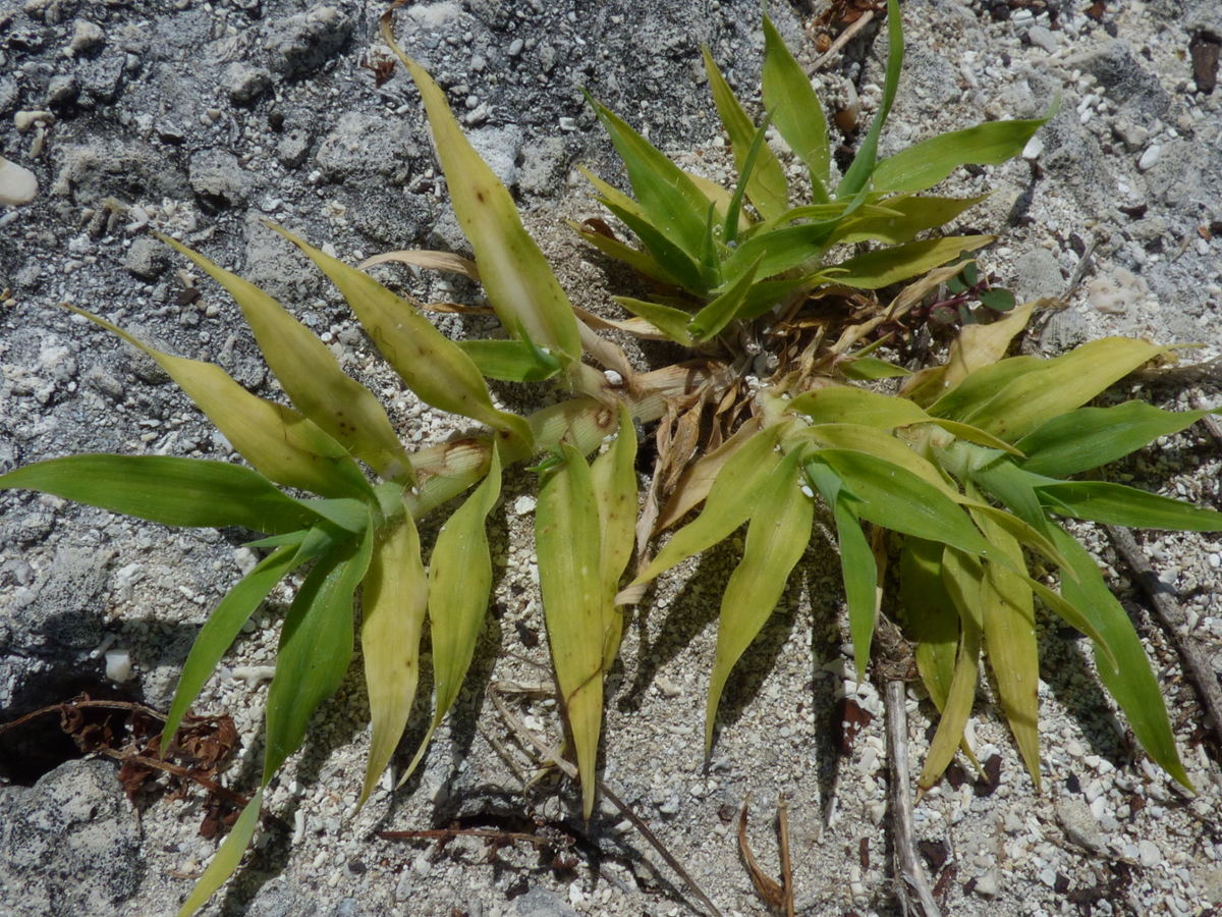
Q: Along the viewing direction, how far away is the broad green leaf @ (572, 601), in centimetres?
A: The broad green leaf @ (572, 601) sits 15.5 cm from the camera.
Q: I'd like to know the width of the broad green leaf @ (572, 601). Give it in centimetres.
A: The broad green leaf @ (572, 601) has a width of 1.0 cm.
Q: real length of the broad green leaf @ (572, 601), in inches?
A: The estimated length of the broad green leaf @ (572, 601) is 2.4 in.
